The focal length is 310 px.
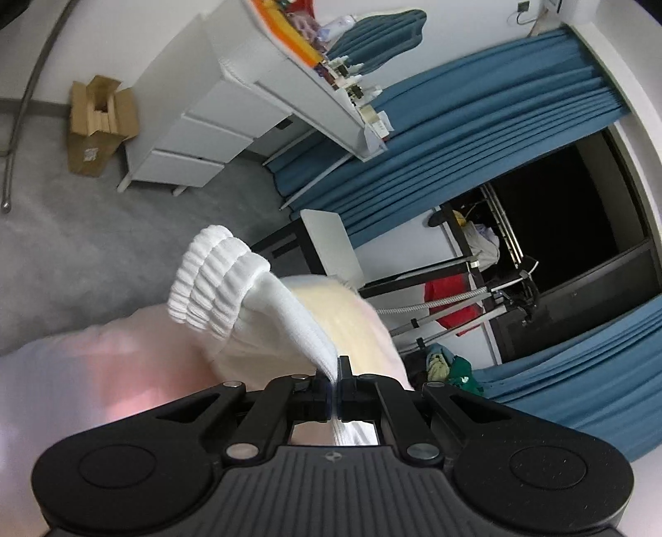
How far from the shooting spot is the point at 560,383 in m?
1.510

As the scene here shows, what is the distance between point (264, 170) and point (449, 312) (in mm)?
1565

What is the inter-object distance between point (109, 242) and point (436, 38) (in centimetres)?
193.5

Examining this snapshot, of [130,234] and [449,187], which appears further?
[449,187]

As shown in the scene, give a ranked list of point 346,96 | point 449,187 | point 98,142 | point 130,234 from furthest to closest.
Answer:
point 449,187
point 346,96
point 130,234
point 98,142

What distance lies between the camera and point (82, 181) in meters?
0.843

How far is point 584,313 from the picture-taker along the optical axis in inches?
61.90

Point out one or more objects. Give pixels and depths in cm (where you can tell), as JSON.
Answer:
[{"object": "pastel bedspread", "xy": [103, 364]}, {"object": "cardboard box", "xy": [99, 123], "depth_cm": 73.5}]

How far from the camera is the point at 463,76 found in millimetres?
1530

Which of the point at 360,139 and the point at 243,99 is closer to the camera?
the point at 243,99

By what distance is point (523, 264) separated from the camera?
1212 mm

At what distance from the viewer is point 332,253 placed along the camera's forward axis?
1375mm

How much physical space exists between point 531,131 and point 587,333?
4.281 ft

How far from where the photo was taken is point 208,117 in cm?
85.6

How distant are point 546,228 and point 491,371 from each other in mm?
1027

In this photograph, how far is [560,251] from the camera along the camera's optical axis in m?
1.658

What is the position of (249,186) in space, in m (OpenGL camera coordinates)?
(-0.526, 0.643, -1.839)

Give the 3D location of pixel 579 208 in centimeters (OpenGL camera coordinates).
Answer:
(167.6, 53.9, -155.7)
